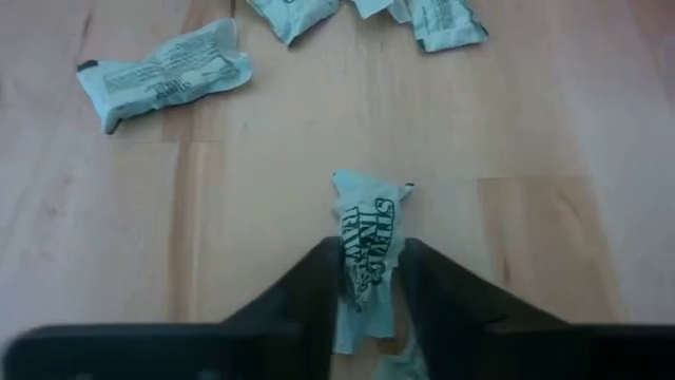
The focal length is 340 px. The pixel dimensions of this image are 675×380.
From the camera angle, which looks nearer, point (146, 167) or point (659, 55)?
point (146, 167)

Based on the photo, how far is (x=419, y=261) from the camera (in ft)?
0.288

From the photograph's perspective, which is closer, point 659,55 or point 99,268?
point 99,268

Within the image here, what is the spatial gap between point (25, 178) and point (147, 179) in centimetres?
3.8

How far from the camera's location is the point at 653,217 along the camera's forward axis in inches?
4.74

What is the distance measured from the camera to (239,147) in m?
0.118

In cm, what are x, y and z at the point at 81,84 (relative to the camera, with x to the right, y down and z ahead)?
(-9.3, -3.9, 12.1)

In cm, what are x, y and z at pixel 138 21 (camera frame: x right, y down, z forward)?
(-7.8, -6.6, 13.0)

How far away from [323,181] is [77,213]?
0.079 metres

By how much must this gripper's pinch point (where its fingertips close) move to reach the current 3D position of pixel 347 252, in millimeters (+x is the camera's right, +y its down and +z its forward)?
(-8, -2, -10)

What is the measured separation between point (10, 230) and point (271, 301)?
0.097 meters

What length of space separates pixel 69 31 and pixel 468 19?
0.153 meters

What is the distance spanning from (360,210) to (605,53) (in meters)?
0.129

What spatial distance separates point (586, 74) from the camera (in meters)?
0.137

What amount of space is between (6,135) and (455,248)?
0.154 m

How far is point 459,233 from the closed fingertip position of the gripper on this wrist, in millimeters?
30

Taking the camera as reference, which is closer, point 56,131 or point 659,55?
point 56,131

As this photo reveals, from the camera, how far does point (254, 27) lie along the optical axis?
5.23 inches

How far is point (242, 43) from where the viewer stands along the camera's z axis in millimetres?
131

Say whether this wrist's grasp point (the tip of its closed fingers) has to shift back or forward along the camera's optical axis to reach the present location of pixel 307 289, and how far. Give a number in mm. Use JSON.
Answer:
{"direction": "back", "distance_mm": 39}

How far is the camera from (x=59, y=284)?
0.101 m

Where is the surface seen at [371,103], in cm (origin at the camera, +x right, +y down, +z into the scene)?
(1.2, -3.3, 12.7)

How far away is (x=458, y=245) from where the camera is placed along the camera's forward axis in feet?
0.370

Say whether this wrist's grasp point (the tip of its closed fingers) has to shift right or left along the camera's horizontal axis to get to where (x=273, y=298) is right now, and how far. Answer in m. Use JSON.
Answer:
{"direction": "left", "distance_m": 0.023}

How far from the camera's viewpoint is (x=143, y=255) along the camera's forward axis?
105mm
